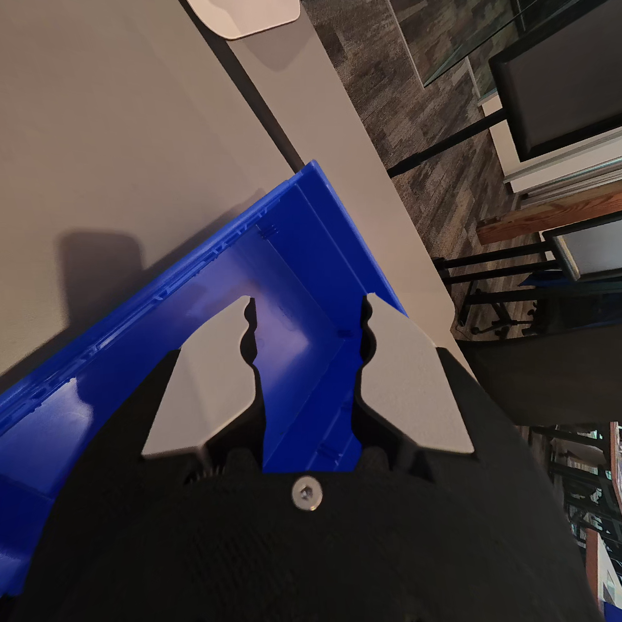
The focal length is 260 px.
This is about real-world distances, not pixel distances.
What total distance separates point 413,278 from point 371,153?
0.714 ft

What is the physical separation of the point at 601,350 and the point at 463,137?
684 mm

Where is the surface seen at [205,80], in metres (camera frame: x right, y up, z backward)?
(-0.102, 0.223, -0.252)

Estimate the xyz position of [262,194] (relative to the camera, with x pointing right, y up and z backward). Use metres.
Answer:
(-0.053, 0.127, -0.286)

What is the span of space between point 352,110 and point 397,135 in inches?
69.14

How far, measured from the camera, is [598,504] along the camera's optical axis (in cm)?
372.0

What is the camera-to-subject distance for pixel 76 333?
18.7cm

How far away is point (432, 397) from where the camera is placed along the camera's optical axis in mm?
74

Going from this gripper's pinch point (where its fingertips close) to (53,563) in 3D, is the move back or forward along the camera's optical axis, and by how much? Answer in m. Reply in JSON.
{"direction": "back", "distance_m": 0.101}

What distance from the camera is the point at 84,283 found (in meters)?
0.190

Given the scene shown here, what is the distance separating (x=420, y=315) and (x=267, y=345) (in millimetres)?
323

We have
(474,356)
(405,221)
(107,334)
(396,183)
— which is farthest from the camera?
(396,183)

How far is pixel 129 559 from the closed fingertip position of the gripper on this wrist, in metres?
0.117

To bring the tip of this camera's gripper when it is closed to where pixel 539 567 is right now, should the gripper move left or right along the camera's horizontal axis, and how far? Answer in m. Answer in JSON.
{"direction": "right", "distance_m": 0.040}

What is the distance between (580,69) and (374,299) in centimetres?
72.0

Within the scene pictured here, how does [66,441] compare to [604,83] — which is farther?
[604,83]

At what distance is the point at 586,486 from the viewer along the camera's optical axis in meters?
3.902

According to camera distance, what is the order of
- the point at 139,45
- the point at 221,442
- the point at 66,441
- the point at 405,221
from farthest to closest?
the point at 405,221 → the point at 139,45 → the point at 66,441 → the point at 221,442

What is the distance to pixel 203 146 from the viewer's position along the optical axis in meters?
0.249

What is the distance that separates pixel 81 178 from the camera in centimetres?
19.2

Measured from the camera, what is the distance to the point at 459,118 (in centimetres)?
252.2

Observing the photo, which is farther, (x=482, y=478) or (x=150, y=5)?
(x=150, y=5)

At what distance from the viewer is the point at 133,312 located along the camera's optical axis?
0.131 metres

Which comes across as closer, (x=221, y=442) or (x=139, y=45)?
(x=221, y=442)

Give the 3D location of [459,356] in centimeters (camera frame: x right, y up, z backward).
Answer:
(36.3, -11.1, -63.9)

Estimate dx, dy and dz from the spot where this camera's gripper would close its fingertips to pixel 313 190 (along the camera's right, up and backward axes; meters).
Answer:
(0.003, 0.092, -0.066)

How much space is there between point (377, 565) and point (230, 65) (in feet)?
1.261
